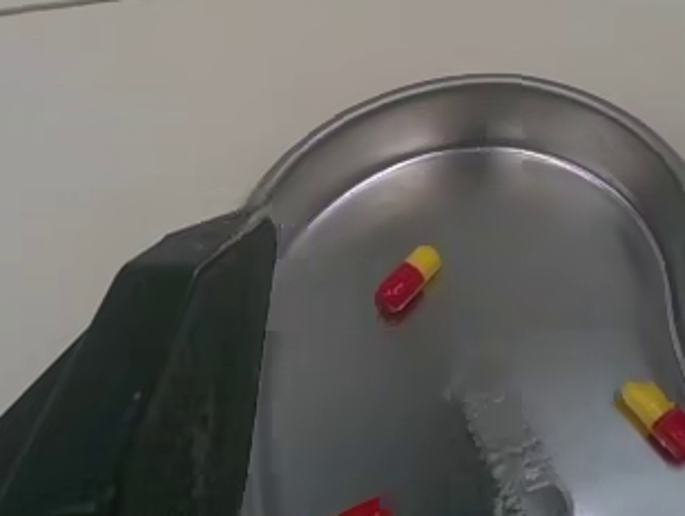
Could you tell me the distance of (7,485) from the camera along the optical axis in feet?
0.215

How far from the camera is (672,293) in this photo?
19.7 cm

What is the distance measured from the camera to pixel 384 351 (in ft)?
0.661

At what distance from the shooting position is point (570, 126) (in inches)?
8.42

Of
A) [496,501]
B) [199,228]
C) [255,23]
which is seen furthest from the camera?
[255,23]

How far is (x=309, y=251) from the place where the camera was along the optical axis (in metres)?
0.216

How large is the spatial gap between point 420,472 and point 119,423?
127 millimetres

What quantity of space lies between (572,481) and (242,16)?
17.4 centimetres

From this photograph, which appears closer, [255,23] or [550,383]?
[550,383]

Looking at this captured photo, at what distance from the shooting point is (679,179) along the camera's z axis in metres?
0.193

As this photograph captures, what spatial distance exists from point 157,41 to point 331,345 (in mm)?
124

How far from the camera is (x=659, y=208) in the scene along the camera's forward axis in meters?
0.201

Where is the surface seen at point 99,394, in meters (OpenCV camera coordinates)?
(-0.017, 0.010, 0.068)

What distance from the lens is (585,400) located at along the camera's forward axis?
0.621 feet

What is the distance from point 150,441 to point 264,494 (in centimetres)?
12.0

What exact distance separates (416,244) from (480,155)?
0.031 m

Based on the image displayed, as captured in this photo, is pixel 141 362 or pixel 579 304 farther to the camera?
pixel 579 304

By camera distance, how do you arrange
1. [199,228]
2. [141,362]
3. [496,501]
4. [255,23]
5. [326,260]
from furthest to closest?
1. [255,23]
2. [326,260]
3. [496,501]
4. [199,228]
5. [141,362]

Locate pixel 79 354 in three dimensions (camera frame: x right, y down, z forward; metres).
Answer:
(-0.020, 0.007, 0.072)

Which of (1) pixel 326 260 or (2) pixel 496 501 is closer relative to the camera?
(2) pixel 496 501

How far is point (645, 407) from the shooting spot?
7.26 inches

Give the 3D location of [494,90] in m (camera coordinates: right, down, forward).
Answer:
(0.038, -0.042, 0.217)

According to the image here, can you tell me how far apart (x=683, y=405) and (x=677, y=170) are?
0.052 metres
